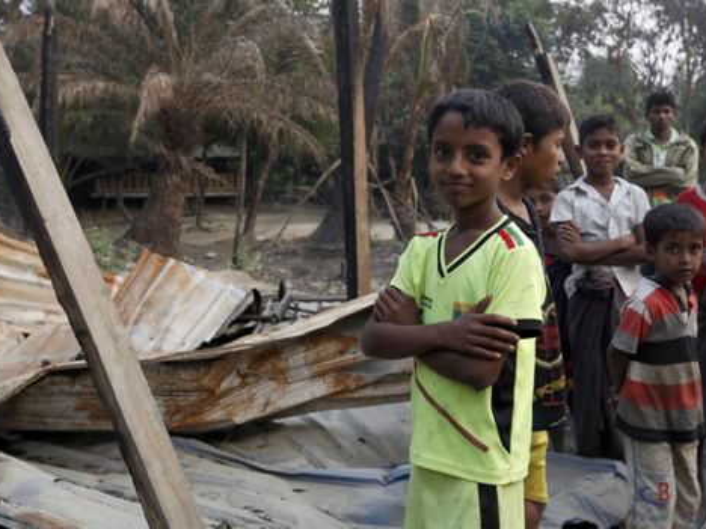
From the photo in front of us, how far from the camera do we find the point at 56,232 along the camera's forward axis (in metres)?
2.02

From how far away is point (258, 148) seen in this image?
18115 mm

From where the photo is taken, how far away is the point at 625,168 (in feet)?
16.1

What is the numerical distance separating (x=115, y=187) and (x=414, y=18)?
8.41m

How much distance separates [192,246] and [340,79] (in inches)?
543

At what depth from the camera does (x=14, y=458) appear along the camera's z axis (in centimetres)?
298

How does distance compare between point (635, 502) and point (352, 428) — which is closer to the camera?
point (635, 502)

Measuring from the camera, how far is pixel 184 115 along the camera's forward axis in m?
13.3

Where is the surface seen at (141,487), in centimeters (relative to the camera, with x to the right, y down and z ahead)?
(-47, 50, 206)

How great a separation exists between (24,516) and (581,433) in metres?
2.17

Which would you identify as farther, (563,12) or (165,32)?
(563,12)

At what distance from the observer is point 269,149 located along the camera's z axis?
15126mm

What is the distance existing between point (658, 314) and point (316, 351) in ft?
3.83

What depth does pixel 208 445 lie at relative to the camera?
335 centimetres

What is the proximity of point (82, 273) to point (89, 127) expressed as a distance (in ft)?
50.3

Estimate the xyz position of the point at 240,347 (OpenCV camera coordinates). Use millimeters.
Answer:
(-389, 287, 3216)

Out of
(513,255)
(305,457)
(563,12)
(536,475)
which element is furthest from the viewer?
(563,12)

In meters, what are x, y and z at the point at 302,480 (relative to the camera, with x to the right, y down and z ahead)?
(-0.18, 0.75, 3.24)

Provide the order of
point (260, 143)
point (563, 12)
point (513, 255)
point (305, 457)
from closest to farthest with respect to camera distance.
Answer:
point (513, 255) → point (305, 457) → point (260, 143) → point (563, 12)

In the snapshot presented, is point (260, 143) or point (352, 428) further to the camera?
point (260, 143)

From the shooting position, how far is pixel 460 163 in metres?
1.90

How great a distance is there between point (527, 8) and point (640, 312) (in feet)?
71.3

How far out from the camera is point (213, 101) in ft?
42.6
